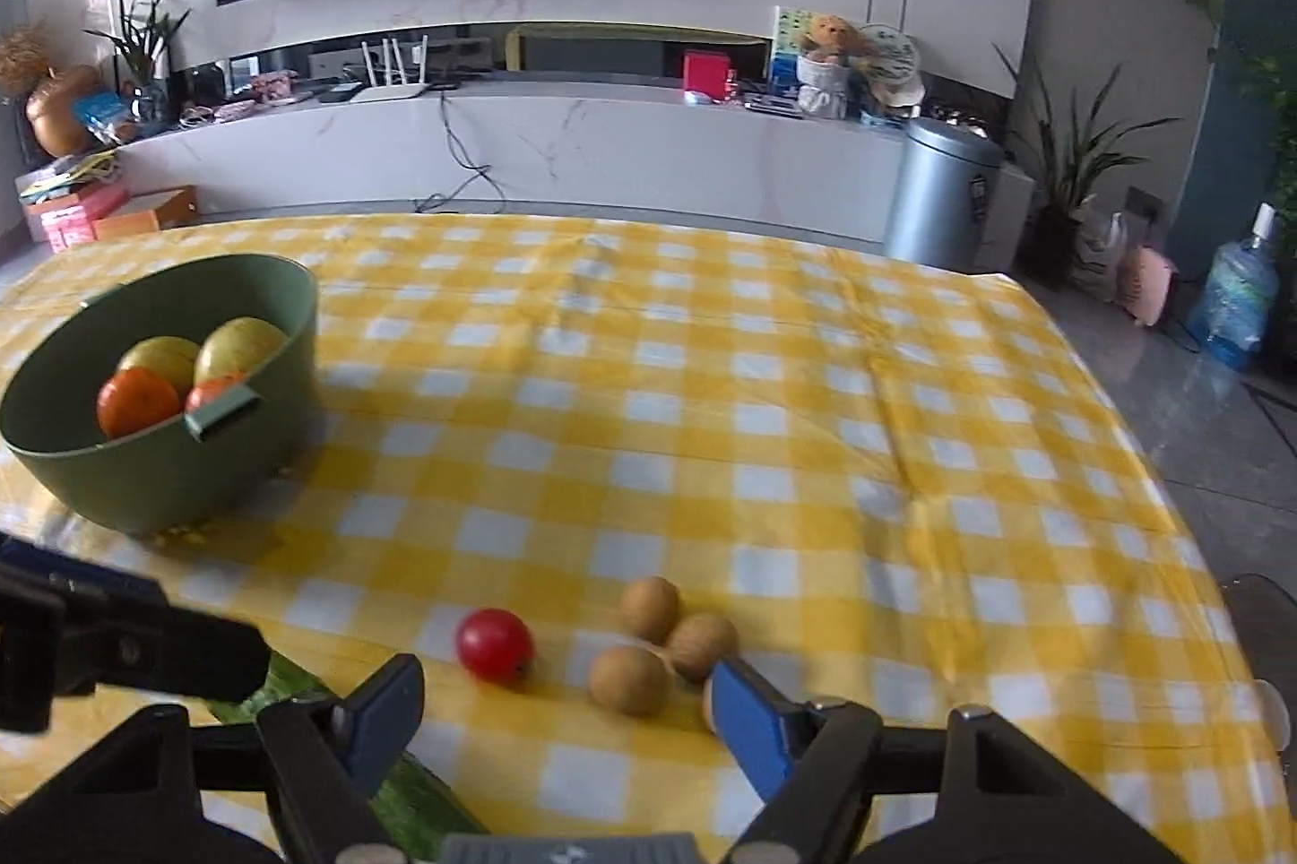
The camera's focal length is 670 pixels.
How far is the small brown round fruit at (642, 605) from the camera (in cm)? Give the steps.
True span ≈ 2.4 cm
Opposite edges: (621, 597), (678, 618)
Span in pixels = √((678 - 621)² + (618 - 597)²) = 61 px
Distance from the camera = focal length × true span / span in pixels = 670 × 2.4 / 61 = 26.4 cm
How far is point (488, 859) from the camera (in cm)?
5.5
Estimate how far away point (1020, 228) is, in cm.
144.0
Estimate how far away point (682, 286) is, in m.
0.491
